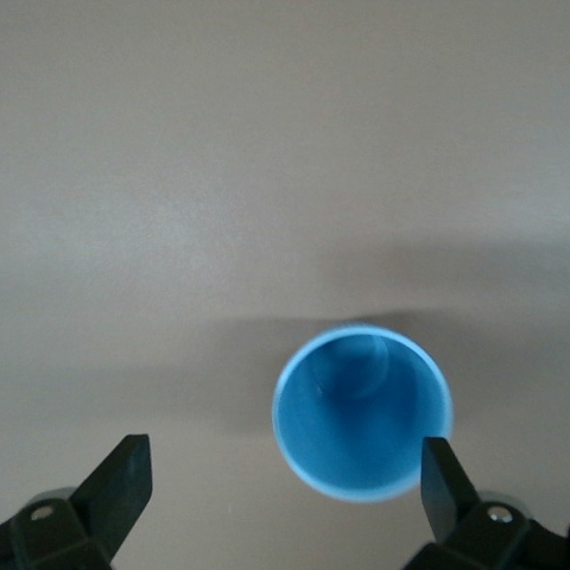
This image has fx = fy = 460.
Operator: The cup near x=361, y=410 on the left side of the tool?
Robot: no
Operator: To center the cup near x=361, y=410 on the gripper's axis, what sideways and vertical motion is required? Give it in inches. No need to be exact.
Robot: right 2, down 1
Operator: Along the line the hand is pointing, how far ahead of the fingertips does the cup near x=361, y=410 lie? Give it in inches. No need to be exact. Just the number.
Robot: 5
